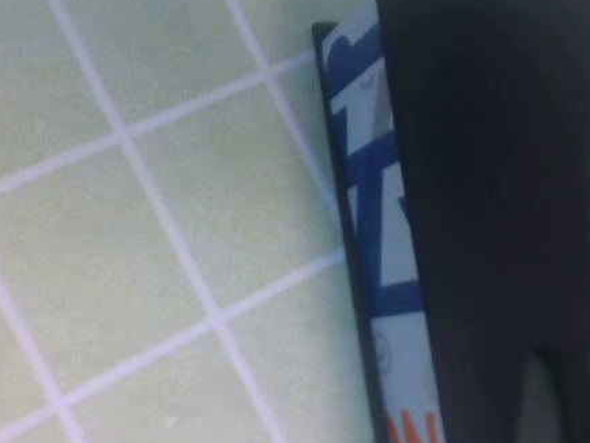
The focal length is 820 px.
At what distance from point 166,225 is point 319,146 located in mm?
44

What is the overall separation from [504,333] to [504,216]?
0.081 ft

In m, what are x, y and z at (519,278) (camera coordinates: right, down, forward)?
(0.047, 0.012, 0.172)

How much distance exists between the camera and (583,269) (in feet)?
0.585

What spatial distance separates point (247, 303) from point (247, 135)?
41mm

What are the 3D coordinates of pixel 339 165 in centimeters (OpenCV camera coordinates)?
(1.1, -1.4, 20.4)

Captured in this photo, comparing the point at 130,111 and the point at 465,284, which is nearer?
the point at 465,284

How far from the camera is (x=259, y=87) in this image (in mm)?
202

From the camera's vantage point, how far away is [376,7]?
173 mm

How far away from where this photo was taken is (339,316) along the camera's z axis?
19.9 cm

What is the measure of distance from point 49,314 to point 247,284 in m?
0.045

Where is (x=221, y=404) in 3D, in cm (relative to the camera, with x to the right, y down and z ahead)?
(-1.7, 4.2, 18.6)

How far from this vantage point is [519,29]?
184 mm

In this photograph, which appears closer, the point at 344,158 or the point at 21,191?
the point at 21,191

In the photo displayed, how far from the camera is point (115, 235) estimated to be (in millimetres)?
185

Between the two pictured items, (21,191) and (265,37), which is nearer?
(21,191)

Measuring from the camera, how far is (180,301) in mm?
187

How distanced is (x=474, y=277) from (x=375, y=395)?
44 millimetres

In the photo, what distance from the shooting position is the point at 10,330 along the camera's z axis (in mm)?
175

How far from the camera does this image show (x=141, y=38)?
0.640 feet

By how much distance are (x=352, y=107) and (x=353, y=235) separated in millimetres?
32
